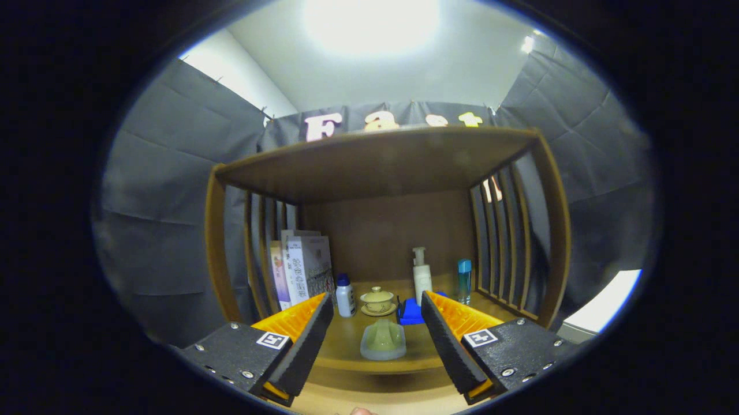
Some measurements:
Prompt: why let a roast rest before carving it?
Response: Resting lets the juices settle so less runs out when you cut it.

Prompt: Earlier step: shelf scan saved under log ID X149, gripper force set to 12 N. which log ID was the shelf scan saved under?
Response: The shelf scan was saved under log ID X149.

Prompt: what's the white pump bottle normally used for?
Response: Dispensing liquid or foam, like soap

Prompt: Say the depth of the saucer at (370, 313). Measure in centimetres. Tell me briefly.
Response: Maybe 41.4 cm.

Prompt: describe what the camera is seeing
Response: A two-jawed gripper with orange pads faces a wooden shelf holding bottles, a lidded dish, upright books or boxes and a few other items, with dark sheeting around it and letters on top.

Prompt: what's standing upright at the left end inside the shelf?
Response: It's a group of books or thin boxes with mostly white covers.

